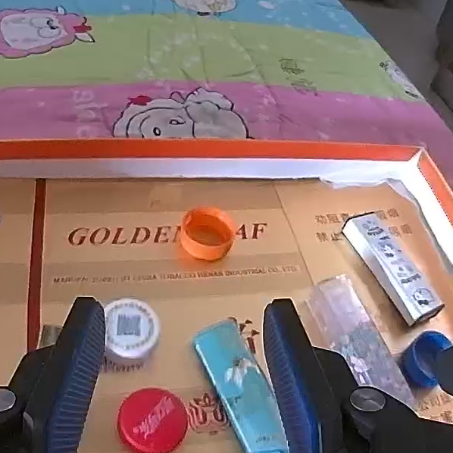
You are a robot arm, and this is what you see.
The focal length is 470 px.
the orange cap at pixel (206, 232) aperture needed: 0.030 m
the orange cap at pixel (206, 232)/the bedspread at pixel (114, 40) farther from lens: The bedspread
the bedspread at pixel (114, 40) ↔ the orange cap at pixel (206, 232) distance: 0.230 m
